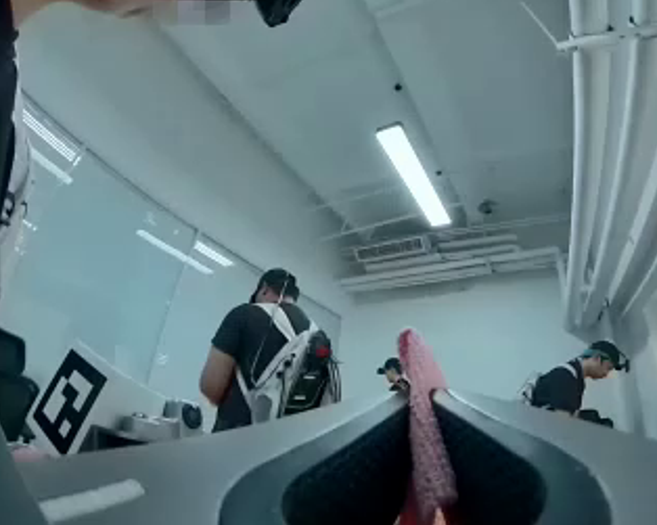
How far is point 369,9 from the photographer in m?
1.61

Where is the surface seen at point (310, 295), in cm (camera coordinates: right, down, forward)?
(-20.5, 37.9, 366.4)

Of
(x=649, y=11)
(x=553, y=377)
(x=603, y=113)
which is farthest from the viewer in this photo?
(x=553, y=377)

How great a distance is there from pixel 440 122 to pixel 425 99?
24.1cm

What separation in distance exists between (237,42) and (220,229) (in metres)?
1.51

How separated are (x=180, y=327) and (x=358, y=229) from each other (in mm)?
2023

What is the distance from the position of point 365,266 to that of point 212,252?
5.939 ft

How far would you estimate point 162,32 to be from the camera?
2218 millimetres

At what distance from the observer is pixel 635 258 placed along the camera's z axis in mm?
1341

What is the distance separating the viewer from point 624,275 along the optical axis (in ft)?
5.04

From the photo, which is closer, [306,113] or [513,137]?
[513,137]

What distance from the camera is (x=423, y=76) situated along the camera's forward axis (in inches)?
76.22

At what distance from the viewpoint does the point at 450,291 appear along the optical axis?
3490mm

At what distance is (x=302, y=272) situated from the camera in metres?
3.57

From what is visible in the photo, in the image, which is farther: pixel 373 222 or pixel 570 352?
pixel 373 222

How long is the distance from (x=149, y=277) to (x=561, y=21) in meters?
3.33

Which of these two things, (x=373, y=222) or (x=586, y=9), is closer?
(x=586, y=9)

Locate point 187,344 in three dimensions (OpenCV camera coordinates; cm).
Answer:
(-115.6, 65.5, 258.2)

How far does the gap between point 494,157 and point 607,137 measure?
5.578 feet

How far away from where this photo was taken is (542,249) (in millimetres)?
2619

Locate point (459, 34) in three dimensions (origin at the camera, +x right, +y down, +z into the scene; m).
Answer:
(0.753, -1.462, 1.596)

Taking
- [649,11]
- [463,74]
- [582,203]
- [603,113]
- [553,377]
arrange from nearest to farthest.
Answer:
[649,11] → [603,113] → [582,203] → [553,377] → [463,74]

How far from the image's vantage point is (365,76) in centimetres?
213.7
